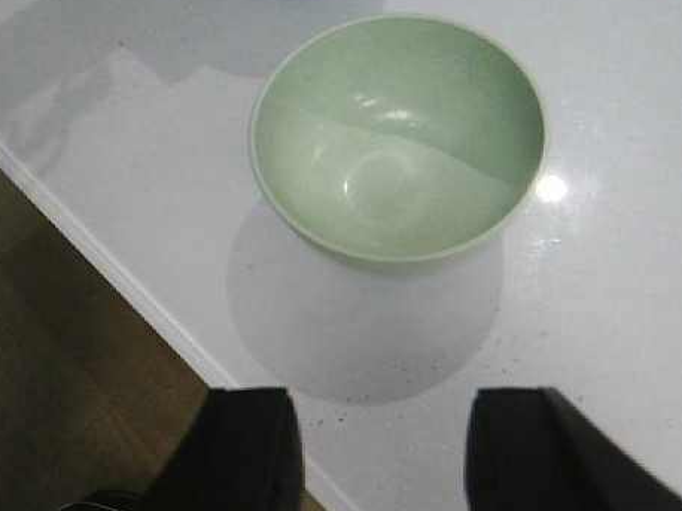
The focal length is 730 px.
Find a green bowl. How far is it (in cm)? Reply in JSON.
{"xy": [398, 130], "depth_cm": 38.9}
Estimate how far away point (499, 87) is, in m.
0.350
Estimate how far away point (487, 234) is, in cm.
30.9
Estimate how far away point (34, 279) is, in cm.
128.1
